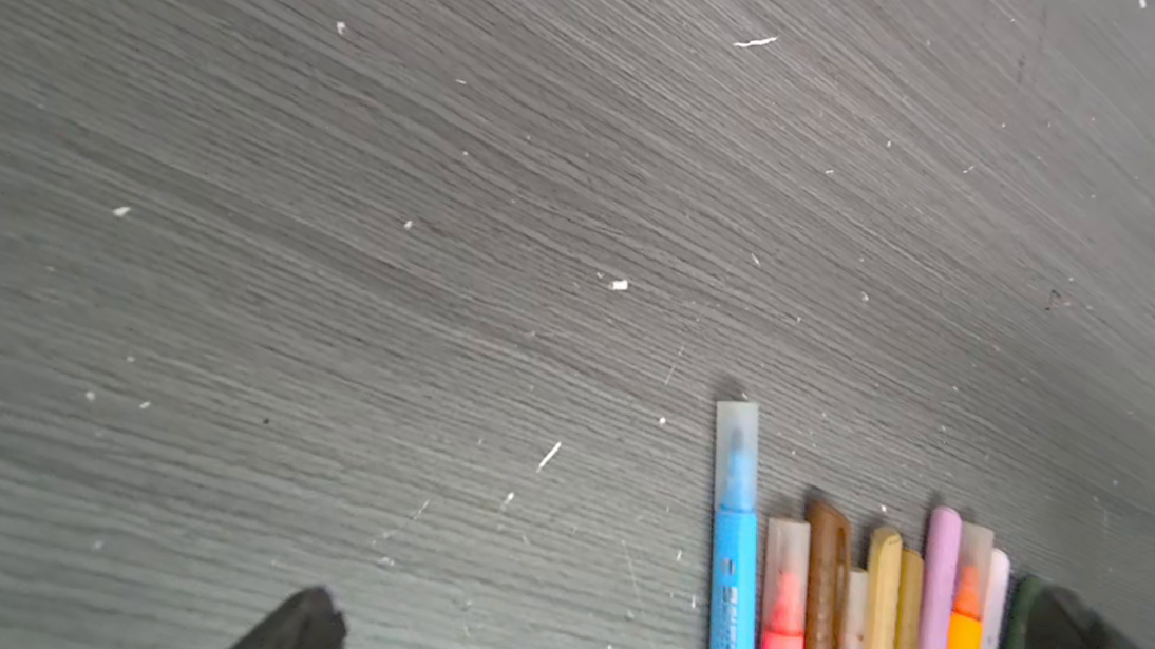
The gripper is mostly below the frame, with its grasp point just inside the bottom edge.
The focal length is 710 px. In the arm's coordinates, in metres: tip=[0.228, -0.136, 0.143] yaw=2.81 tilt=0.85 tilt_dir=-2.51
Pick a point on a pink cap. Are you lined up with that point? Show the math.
Pink cap: pixel (946, 528)
Where the gripper would land if it went straight down: (414, 502)
Error right in the picture ≈ 0.219 m
Error up in the picture ≈ -0.027 m
Picture right, in the arm's axes = (cos(yaw), sin(yaw)) = (cos(2.81), sin(2.81)) = (-0.946, 0.326)
Picture up, in the arm's axes = (-sin(yaw), cos(yaw)) = (-0.326, -0.946)
Move = error right × picture right + error up × picture up = 0.219 × (-0.946, 0.326) + (-0.027) × (-0.326, -0.946) = (-0.198, 0.097) m
Target = tip + move = (0.228, -0.136) + (-0.198, 0.097) = (0.030, -0.039) m
Length of the move = √((-0.198)² + 0.097²) = 0.220 m
Lined up (within 0.02 m)? 0.220 ≥ 0.02, so no
